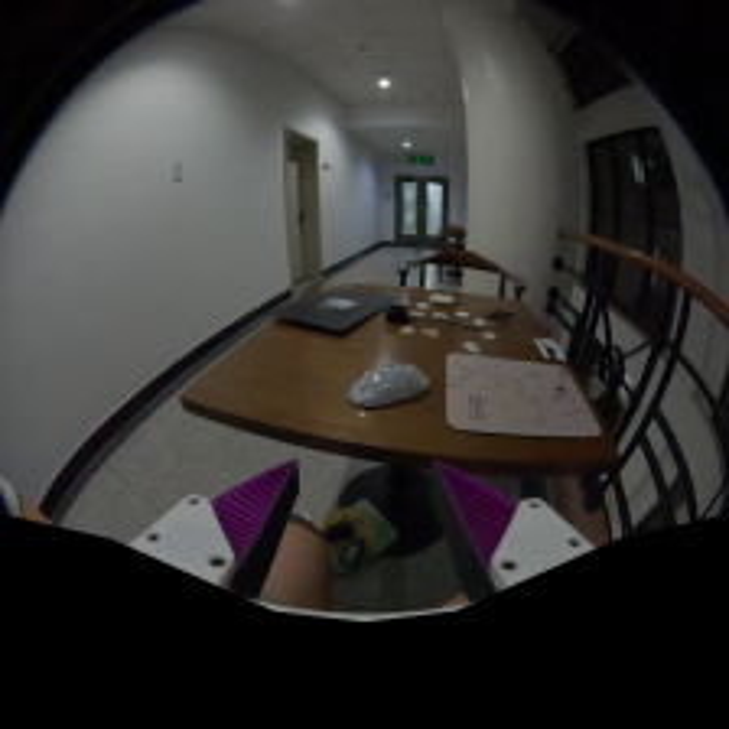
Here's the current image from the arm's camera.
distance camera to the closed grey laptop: 28.4 in.
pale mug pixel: Pale mug not visible.
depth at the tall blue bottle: No tall blue bottle in this image.
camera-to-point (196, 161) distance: 55.5 in.
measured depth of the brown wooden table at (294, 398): 16.6 in.
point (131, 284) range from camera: 49.7 in.
